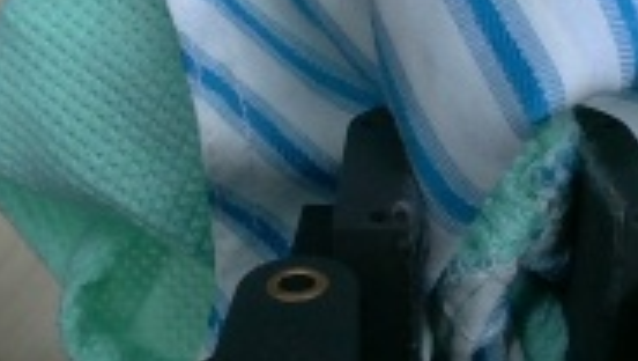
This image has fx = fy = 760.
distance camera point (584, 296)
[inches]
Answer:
approximately 3.3 inches
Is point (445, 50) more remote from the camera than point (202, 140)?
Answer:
no
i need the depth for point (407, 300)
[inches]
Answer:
approximately 3.0 inches
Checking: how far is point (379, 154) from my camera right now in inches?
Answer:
approximately 3.5 inches
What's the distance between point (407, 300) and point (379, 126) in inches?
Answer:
approximately 1.0 inches
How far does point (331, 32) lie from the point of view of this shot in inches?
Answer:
approximately 3.8 inches
